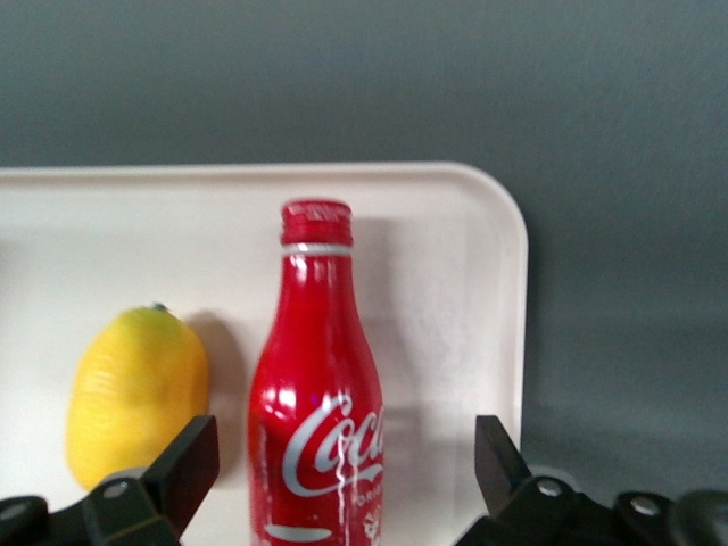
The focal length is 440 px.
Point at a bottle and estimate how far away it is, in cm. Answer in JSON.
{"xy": [314, 410], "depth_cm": 14.8}
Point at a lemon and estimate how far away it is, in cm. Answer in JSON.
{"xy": [142, 374], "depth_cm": 15.9}
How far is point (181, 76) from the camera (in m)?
0.224
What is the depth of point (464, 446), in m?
0.189
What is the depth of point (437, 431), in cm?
19.0
